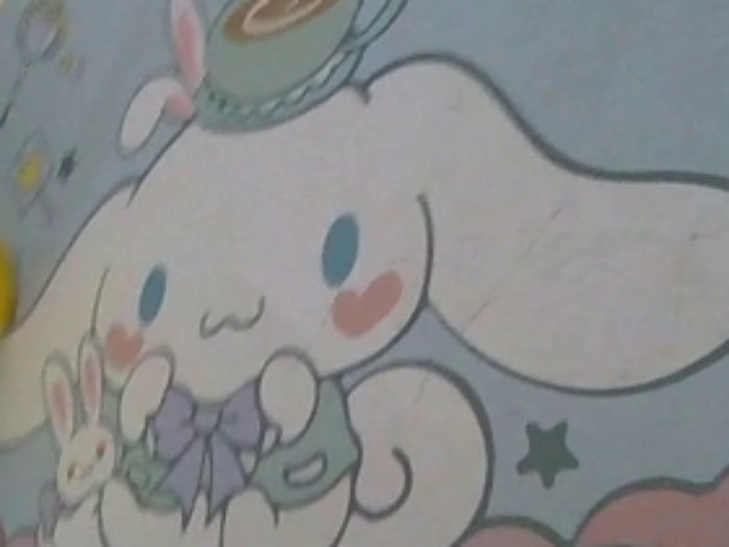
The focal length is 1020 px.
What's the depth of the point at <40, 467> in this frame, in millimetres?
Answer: About 139 mm from the camera.
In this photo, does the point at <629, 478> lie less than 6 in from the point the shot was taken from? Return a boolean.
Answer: true
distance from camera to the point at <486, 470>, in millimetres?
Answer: Looks like 89 mm.
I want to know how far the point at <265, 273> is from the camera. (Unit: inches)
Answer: The camera is 4.7 in from the point at <265, 273>.
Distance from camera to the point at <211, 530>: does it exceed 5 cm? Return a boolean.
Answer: true
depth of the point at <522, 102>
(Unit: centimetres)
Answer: The point at <522, 102> sits about 10.1 cm away.
